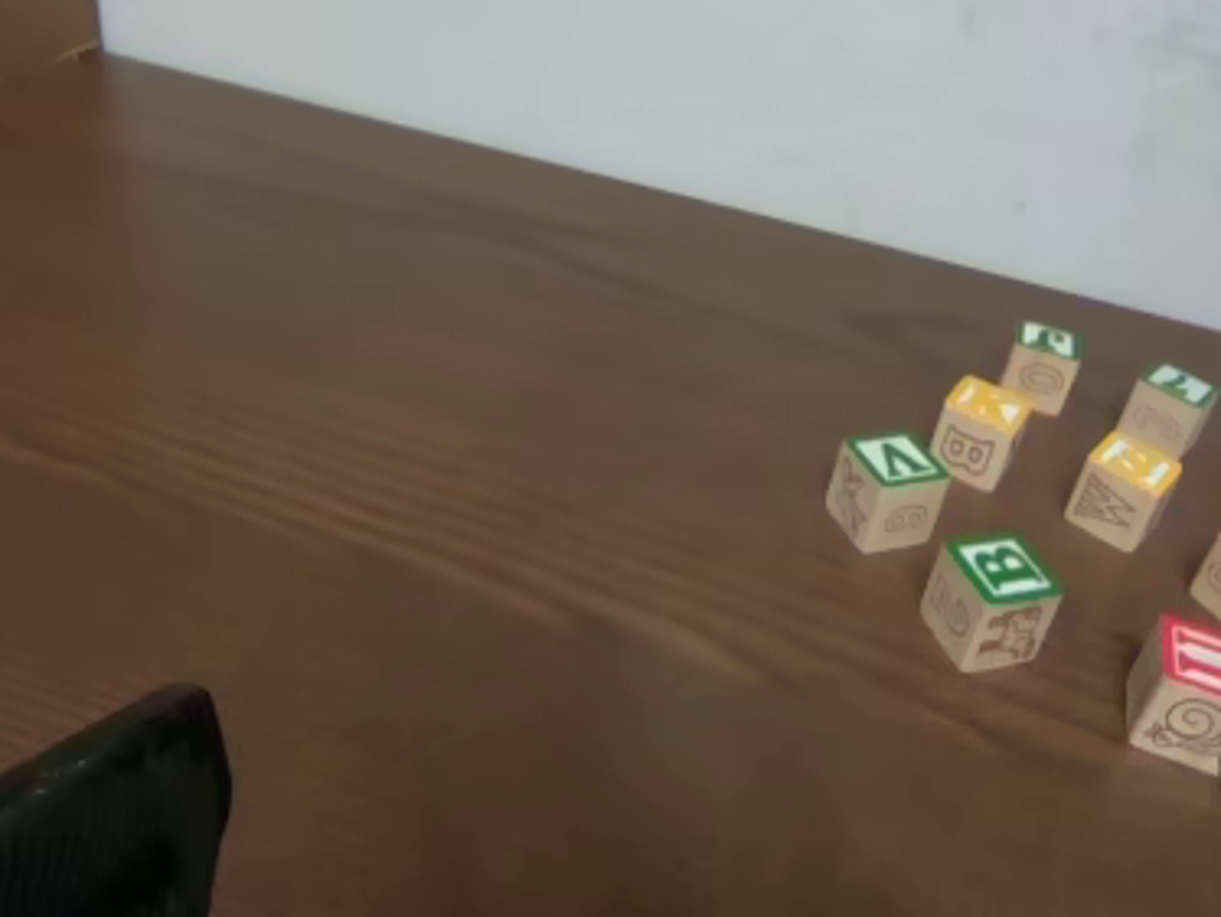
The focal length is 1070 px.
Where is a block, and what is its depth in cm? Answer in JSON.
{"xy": [990, 598], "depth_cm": 32.5}
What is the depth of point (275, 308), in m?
0.454
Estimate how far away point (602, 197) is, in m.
0.611
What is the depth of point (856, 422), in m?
0.455
